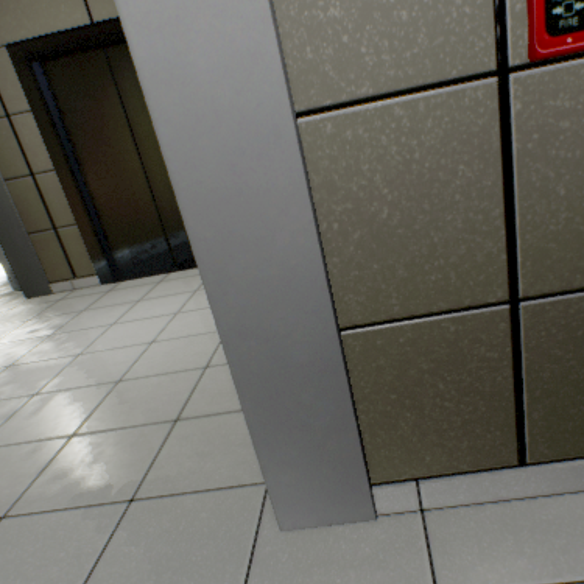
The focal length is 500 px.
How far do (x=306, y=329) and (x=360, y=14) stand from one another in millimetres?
672

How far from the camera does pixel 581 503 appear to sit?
4.16 feet

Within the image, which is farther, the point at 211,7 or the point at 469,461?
the point at 469,461

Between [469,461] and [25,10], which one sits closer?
[469,461]

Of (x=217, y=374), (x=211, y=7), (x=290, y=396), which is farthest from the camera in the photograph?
(x=217, y=374)

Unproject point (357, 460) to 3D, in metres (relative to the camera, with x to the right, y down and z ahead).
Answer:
(0.18, 0.47, 1.33)

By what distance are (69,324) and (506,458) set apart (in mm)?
3611

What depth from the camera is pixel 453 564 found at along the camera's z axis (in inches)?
46.9

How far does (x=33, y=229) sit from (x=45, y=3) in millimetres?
1902

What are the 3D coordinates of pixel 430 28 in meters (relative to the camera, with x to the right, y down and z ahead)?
(0.28, -0.51, 1.01)

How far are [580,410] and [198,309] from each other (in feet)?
9.39

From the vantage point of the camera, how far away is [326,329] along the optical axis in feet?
3.98

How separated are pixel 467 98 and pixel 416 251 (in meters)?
0.33

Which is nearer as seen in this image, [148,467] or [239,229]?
[239,229]

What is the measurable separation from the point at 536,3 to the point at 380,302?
666 millimetres

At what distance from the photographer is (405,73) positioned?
1.04 m

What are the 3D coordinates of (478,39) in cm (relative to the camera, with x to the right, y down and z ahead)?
(37, -50, 100)

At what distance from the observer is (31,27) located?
4457 mm

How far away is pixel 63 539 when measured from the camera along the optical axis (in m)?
1.66

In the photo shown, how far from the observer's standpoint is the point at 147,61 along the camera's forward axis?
1.07 m

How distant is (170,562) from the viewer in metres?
1.44

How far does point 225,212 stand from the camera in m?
1.15

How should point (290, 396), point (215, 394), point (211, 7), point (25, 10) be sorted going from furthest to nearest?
point (25, 10) > point (215, 394) > point (290, 396) > point (211, 7)
